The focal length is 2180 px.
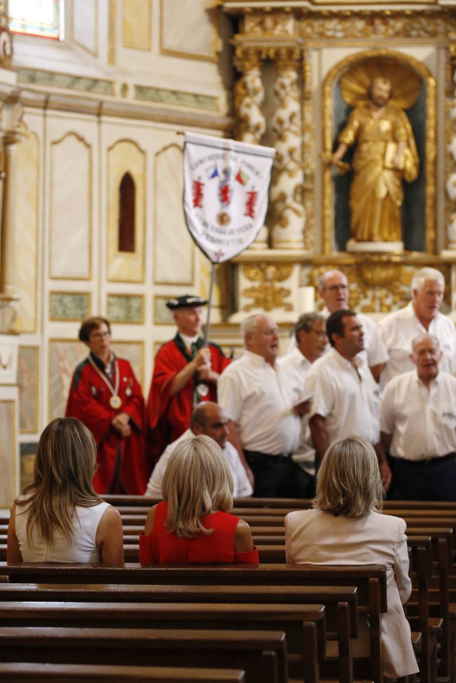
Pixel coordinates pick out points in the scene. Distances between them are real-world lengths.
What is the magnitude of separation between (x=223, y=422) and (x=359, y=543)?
128 inches

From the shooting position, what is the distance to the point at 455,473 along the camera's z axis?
11937mm

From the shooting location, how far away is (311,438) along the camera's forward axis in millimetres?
12641

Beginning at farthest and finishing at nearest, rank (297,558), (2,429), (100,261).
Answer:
1. (100,261)
2. (2,429)
3. (297,558)

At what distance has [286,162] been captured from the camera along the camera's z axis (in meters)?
21.7

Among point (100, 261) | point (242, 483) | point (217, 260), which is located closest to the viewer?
point (242, 483)

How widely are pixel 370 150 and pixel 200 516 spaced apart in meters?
15.7

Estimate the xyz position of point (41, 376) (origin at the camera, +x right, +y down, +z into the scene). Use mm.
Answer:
(-1664, 314, 19469)

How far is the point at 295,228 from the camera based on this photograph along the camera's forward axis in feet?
72.1

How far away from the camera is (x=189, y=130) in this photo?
21531mm

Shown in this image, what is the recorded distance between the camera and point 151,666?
15.2 ft

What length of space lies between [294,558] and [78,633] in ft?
7.54

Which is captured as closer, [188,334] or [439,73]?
[188,334]

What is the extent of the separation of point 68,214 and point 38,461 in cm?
1339

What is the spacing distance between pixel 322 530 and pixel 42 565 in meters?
0.88

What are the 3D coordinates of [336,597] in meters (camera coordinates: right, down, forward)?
(0.28, 0.65, 5.57)

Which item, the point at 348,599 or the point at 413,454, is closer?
the point at 348,599

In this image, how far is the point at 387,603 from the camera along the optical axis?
21.2ft

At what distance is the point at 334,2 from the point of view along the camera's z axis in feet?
72.3

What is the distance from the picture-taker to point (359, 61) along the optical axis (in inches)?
882

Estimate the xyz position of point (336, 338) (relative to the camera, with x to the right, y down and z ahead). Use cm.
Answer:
(60, -2, 1212)

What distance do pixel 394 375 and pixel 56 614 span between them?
9.35m
